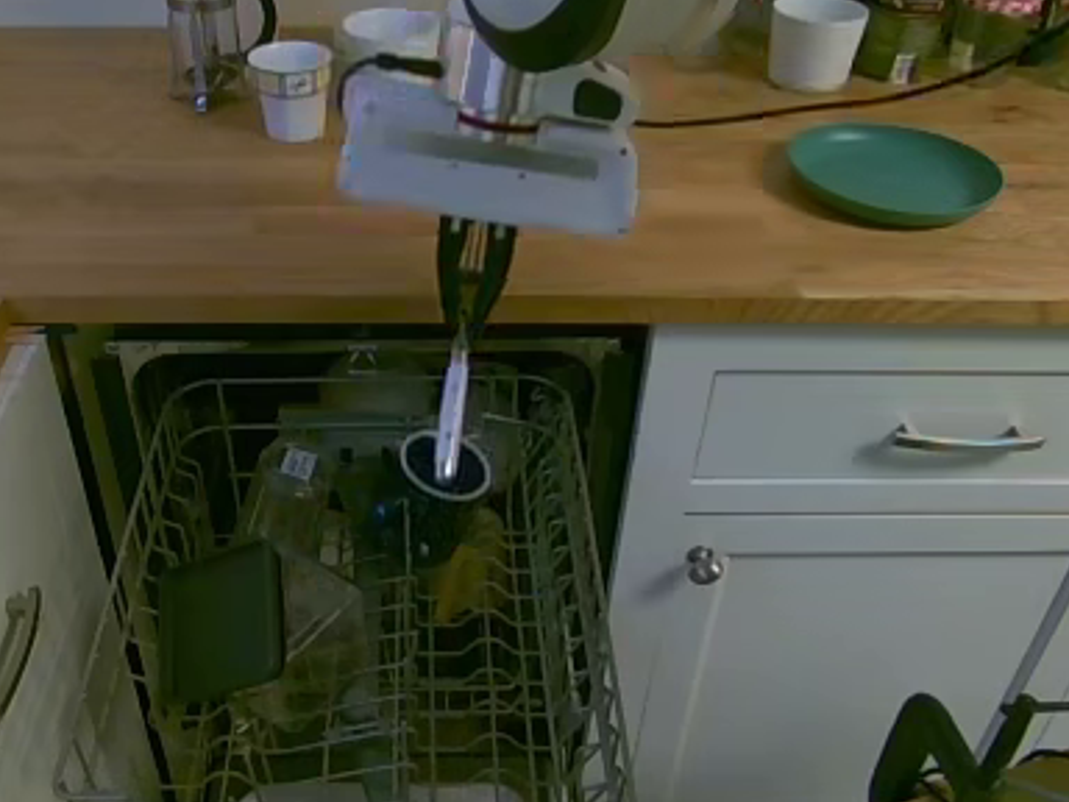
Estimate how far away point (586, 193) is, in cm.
72.8
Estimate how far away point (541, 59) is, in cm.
56.4
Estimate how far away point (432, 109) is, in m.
0.714
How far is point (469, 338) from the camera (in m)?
0.791
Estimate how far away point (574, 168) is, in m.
0.724
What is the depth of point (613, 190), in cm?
72.4
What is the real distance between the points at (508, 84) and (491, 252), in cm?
12.3
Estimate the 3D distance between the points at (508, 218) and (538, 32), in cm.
20.2
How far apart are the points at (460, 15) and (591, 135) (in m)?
0.111
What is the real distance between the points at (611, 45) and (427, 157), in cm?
18.3
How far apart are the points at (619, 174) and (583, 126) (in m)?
0.043
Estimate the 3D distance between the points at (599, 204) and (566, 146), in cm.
4.7
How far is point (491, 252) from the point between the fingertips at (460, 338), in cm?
7.4
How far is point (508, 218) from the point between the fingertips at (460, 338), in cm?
10.3
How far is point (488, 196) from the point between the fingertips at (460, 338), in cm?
11.4
